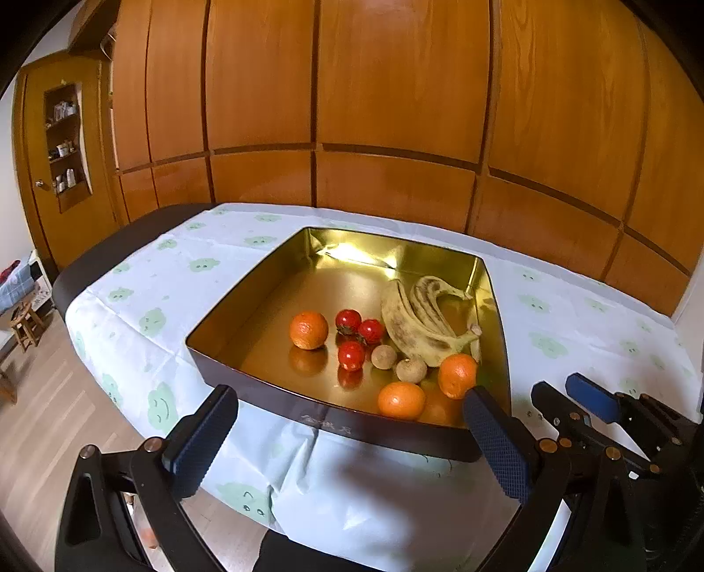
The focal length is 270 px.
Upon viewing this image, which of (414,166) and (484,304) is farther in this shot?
(414,166)

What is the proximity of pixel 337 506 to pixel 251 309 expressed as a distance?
0.239m

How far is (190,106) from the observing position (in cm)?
56.3

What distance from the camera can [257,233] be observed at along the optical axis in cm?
51.3

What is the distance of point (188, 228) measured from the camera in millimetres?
564

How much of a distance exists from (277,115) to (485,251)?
1.906 ft

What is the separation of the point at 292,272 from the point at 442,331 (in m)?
0.232

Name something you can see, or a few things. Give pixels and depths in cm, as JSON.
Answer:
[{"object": "gold tray", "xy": [229, 325], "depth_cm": 27.4}]

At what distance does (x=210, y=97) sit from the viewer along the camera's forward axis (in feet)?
1.760

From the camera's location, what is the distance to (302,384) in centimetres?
24.6

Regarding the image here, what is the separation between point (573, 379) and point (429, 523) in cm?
15.1

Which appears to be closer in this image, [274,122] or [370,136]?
[370,136]

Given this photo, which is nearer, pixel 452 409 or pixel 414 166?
pixel 452 409

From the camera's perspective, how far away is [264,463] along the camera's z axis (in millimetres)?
183

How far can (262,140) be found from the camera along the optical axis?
586mm

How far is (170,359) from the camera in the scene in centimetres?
25.4

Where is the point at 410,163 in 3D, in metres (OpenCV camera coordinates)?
(0.130, -0.307, 0.511)

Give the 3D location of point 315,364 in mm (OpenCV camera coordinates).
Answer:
(-34, 58, 266)
